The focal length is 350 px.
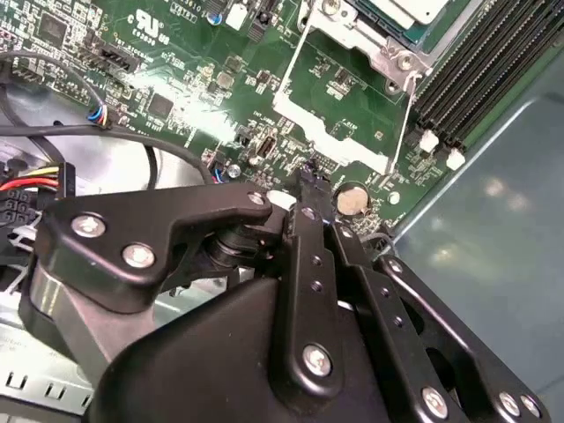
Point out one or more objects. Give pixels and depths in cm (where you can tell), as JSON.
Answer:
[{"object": "thin wire locking lever", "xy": [404, 129]}, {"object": "round silver coin battery", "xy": [352, 201], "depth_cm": 21.4}, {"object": "thin silvery cpu cover", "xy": [304, 123], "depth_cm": 19.4}]

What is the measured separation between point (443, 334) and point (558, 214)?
16.0 cm

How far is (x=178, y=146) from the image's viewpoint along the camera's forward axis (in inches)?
7.48

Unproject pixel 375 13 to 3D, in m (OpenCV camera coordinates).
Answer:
(0.044, -0.092, 0.162)

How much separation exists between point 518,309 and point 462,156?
16.3cm

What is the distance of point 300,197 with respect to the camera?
14.5 centimetres

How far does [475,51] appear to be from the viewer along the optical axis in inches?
6.90

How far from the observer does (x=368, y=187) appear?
216 mm

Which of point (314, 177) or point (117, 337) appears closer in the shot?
point (117, 337)

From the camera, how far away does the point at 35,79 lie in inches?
6.96

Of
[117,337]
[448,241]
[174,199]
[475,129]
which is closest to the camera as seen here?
[117,337]

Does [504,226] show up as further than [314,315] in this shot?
Yes

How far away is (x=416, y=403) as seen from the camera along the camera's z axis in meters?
0.064

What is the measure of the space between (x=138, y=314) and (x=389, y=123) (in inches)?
6.63

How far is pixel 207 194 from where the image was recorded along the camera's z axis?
4.12 inches

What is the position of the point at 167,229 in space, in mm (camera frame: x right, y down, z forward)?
(-26, 5, 81)

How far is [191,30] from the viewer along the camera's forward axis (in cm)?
16.7

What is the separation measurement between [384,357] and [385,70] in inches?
5.62
